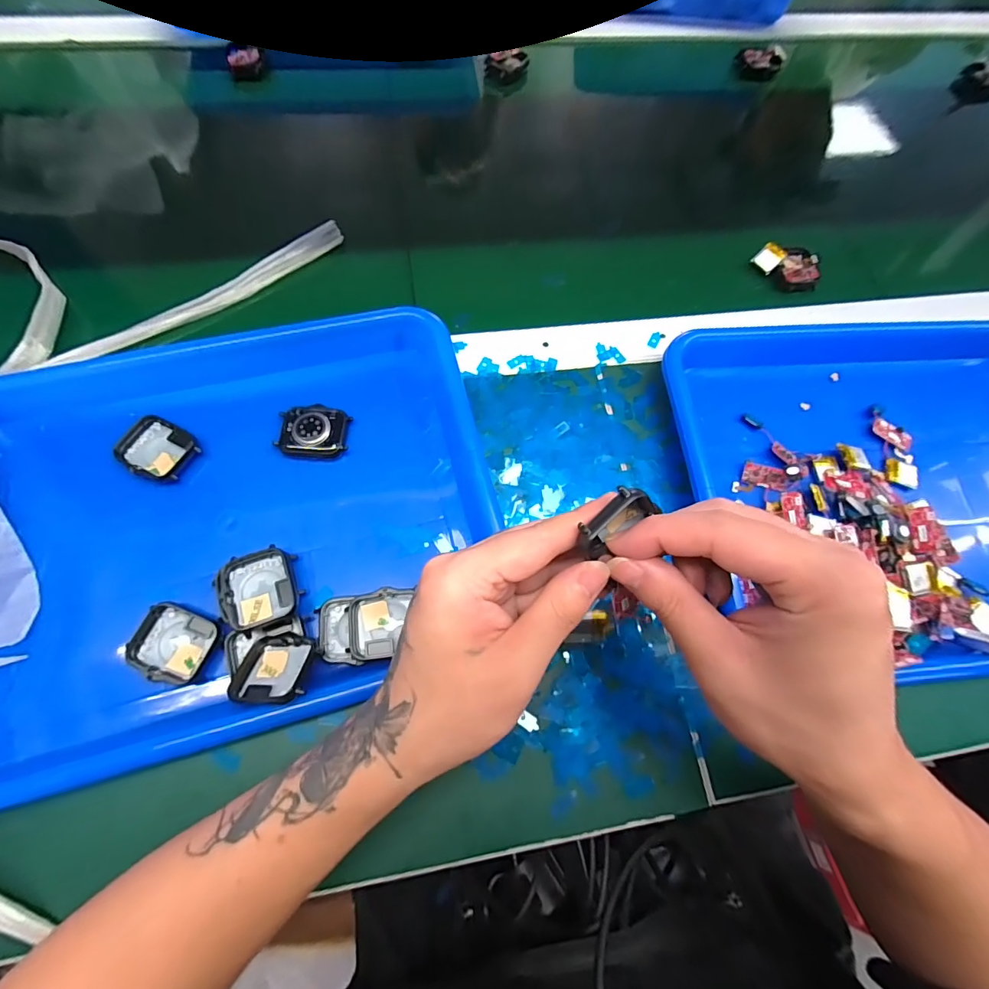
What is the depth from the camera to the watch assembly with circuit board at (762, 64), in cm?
51.8
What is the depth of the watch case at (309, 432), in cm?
31.1
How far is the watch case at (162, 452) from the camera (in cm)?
29.8
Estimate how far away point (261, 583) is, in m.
0.262
